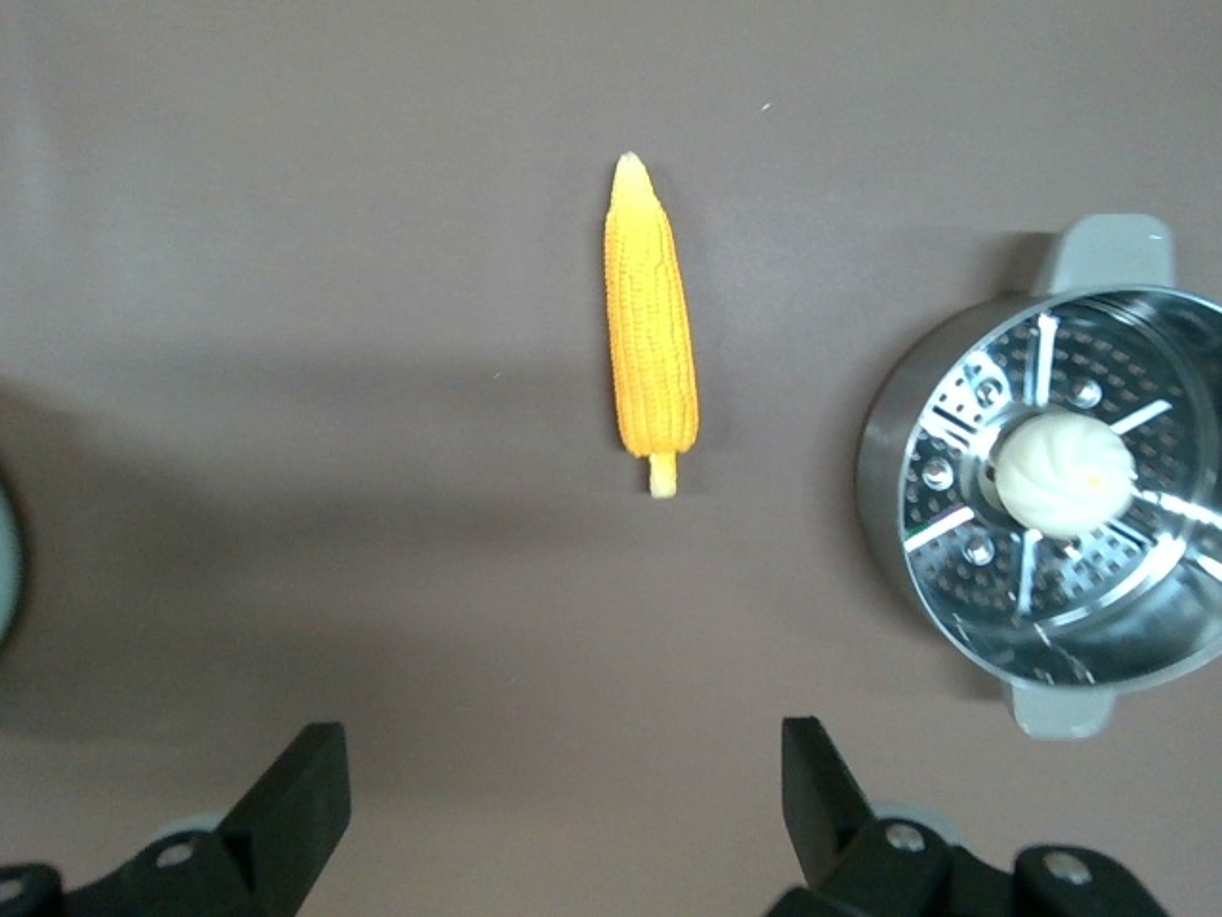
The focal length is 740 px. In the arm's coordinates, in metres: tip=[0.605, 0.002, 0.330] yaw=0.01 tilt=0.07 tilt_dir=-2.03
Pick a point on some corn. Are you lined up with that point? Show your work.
Corn: pixel (650, 335)
Where the gripper would land: (609, 463)
Gap right in the picture ≈ 0.026 m
Gap up in the picture ≈ 0.085 m
Picture right, in the arm's axes = (cos(yaw), sin(yaw)) = (cos(0.01), sin(0.01)) = (1.000, 0.010)
Picture up, in the arm's axes = (-sin(yaw), cos(yaw)) = (-0.010, 1.000)
Move = gap right × picture right + gap up × picture up = 0.026 × (1.000, 0.010) + 0.085 × (-0.010, 1.000) = (0.025, 0.085) m
Goal = tip + move = (0.605, 0.002) + (0.025, 0.085) = (0.630, 0.087) m
Distance to move = √(0.025² + 0.085²) = 0.089 m
Lined up (within 0.02 m)? 0.089 ≥ 0.02, so no
